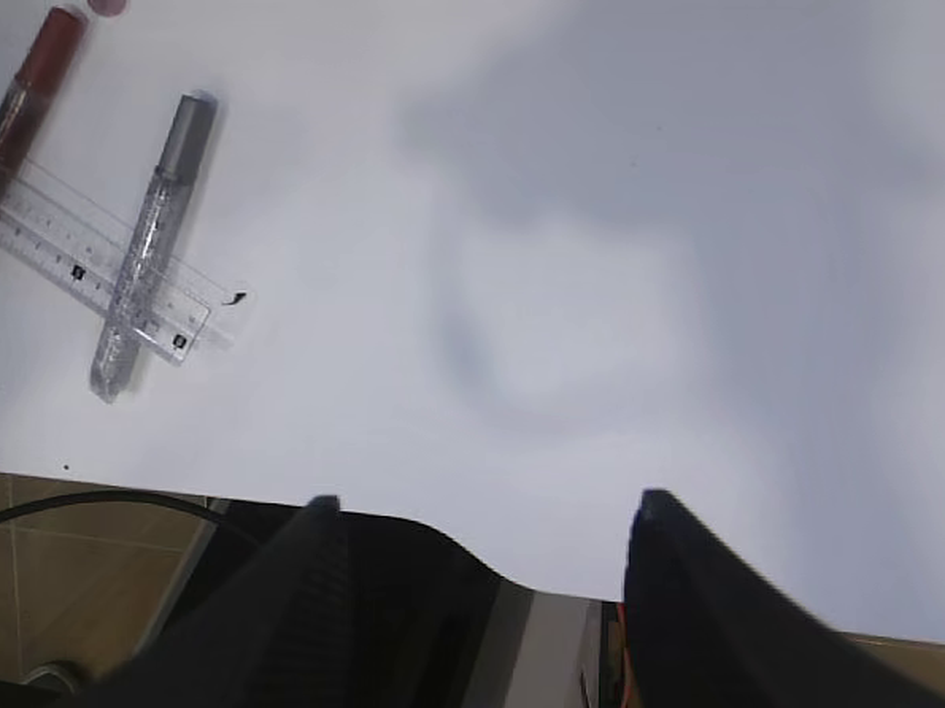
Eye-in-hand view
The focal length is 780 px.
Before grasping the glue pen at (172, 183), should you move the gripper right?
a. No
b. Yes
a. No
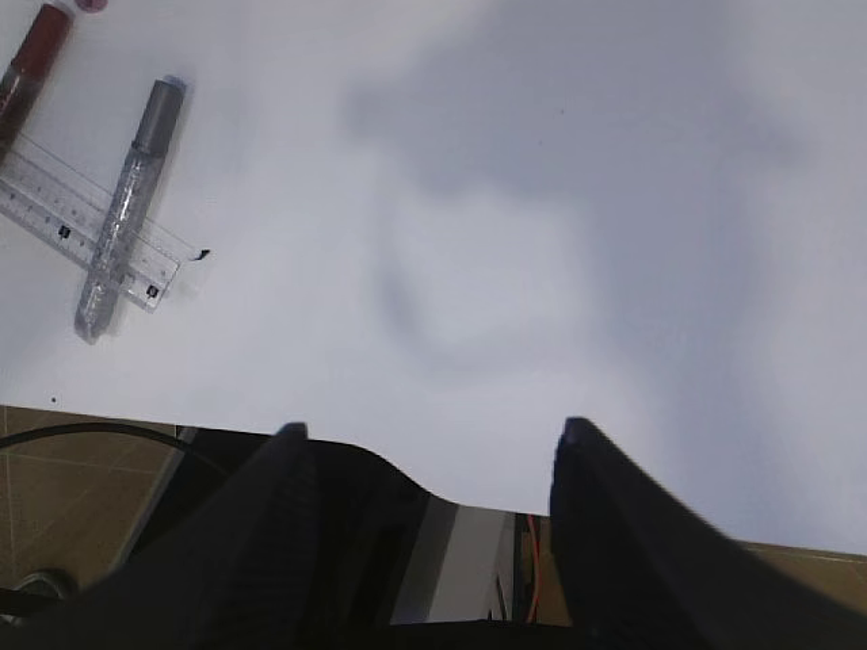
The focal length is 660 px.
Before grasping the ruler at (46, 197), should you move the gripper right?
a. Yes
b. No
b. No
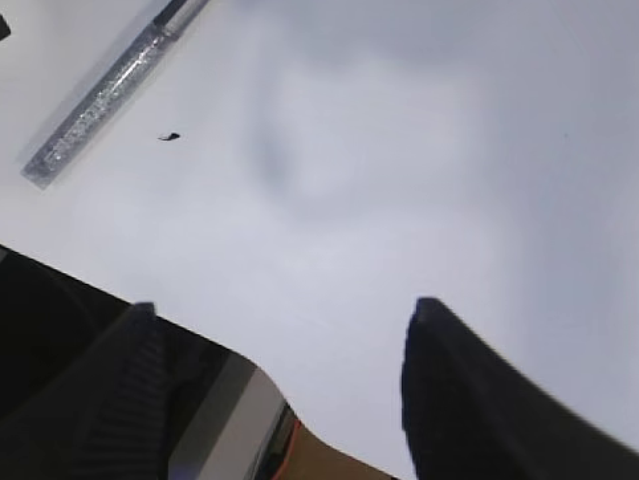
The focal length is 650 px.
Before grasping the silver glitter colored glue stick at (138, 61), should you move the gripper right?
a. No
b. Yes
a. No
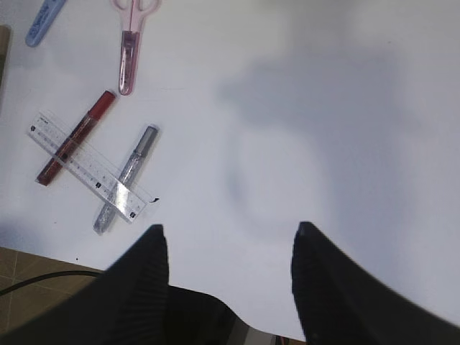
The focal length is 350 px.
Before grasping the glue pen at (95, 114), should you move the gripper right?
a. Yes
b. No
b. No
